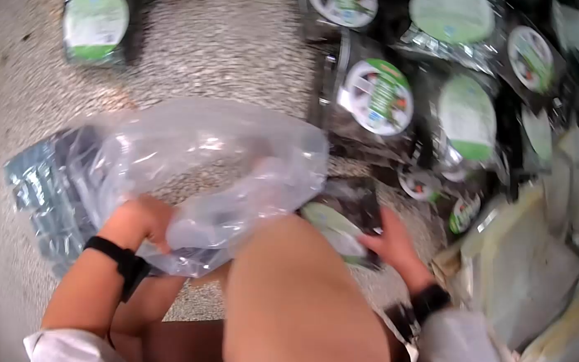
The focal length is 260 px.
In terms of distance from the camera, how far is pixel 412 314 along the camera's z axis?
350 millimetres

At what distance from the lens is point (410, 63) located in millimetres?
420

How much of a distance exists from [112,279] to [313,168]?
29.9 cm

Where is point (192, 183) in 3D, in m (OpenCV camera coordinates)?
(-0.215, 0.004, 0.539)

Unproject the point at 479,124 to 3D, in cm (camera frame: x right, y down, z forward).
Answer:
(35.9, -11.5, 37.3)

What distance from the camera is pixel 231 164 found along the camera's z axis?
1.770 feet

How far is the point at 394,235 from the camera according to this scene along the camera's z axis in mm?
405

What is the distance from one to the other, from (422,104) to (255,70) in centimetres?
32.8

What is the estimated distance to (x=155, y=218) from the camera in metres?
0.334

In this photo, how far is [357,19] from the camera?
0.407 metres

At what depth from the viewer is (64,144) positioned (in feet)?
0.989

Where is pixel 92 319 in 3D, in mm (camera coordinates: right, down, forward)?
(-207, 142, 176)

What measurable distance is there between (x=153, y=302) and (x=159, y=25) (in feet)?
1.780

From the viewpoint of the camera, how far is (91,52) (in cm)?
33.5

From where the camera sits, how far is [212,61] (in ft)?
1.491
